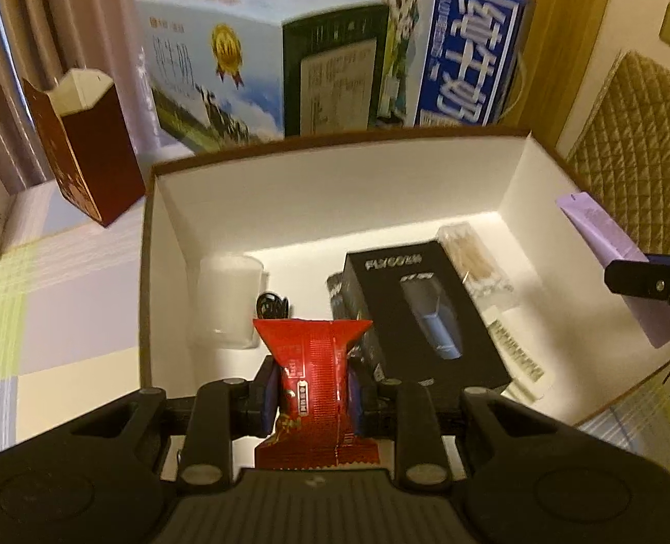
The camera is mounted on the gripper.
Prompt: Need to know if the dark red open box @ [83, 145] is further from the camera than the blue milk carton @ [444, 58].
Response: No.

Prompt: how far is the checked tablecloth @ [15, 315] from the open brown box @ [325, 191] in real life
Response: Around 33 centimeters.

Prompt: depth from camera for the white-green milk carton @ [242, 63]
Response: Roughly 27 centimeters.

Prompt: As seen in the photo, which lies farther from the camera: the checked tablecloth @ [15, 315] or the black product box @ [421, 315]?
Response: The checked tablecloth, by depth.

